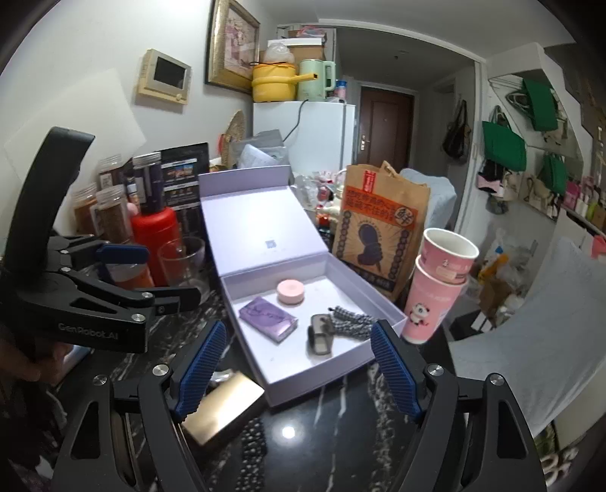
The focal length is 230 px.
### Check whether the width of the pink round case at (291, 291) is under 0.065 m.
Yep.

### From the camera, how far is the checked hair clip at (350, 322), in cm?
36.8 cm.

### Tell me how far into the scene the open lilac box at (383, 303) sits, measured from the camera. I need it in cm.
35.7 cm.

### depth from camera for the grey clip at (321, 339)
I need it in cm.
30.4 cm.

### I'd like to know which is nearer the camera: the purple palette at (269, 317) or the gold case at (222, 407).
The gold case.

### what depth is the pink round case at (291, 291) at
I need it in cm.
41.6 cm.

